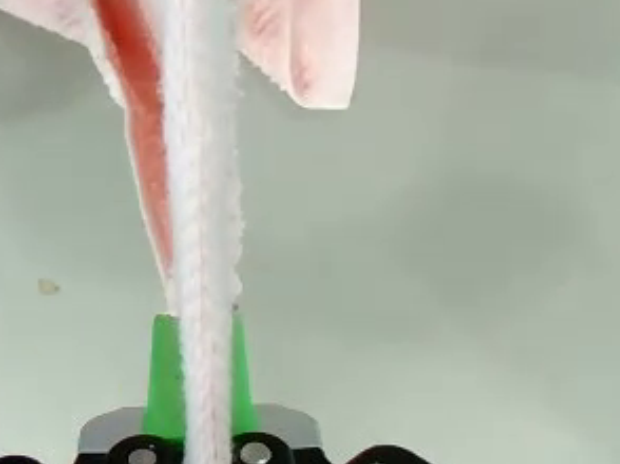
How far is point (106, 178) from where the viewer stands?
55.7 cm

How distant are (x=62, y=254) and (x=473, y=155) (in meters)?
0.326

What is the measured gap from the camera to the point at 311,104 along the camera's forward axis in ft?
1.651

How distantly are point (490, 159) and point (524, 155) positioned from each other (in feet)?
0.077

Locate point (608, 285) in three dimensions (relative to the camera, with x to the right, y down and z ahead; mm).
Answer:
(219, 42, 534)

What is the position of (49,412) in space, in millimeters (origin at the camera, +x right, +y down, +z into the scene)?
(-236, 171, 668)

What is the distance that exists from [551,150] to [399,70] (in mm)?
117

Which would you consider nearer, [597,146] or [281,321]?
[597,146]

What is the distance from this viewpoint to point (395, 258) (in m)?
0.550

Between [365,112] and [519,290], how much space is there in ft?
0.567

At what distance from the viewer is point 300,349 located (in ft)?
1.949

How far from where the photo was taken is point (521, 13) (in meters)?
0.465

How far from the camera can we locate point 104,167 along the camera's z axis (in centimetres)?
55.3

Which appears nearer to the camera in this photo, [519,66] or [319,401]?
[519,66]

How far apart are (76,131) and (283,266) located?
7.21 inches

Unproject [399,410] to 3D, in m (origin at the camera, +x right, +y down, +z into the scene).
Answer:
(0.074, 0.144, 0.606)

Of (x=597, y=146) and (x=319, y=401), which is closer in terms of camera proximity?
(x=597, y=146)

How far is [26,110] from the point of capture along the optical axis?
542 millimetres

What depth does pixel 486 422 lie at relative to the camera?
1.966ft

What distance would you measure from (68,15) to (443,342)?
0.359 meters

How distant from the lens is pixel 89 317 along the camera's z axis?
0.613 meters
